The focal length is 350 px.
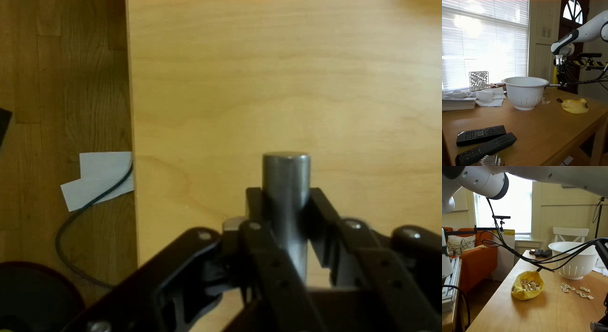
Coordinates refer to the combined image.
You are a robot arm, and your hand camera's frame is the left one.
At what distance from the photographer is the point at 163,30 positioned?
216mm

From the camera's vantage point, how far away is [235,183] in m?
0.226

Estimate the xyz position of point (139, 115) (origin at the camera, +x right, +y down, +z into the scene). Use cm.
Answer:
(-5.0, -3.1, 21.3)

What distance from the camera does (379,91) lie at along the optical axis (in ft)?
0.813

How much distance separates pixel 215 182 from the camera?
0.733 feet

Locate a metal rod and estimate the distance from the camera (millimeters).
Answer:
[286,169], 152 millimeters

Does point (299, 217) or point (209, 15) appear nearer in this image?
point (299, 217)

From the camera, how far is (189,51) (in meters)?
0.220

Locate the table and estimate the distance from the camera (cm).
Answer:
(212, 92), 22.3 cm

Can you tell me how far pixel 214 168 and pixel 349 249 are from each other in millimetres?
125

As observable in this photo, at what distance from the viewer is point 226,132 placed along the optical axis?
0.225m

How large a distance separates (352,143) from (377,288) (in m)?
0.172

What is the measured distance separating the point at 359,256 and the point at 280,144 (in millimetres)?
138

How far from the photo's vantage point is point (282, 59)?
233 millimetres

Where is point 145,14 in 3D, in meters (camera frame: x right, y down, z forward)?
(-0.046, -0.093, 0.214)

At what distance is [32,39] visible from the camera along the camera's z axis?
86.5 cm

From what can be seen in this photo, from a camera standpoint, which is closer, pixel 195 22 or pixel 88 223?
pixel 195 22

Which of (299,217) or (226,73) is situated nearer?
(299,217)

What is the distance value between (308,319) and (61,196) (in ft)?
2.994
